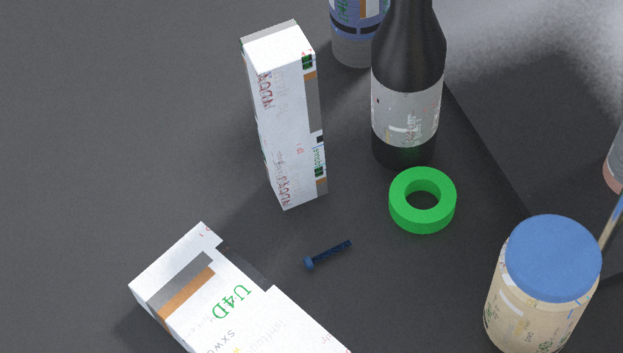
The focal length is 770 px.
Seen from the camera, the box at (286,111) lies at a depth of 58.5 cm.
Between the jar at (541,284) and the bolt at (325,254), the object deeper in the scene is the bolt.
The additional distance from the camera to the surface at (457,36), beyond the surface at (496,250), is 12.0 cm.
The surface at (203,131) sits 75.2 cm from the camera.
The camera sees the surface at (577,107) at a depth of 72.1 cm.
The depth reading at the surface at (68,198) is 71.9 cm.
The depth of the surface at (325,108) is 75.8 cm.
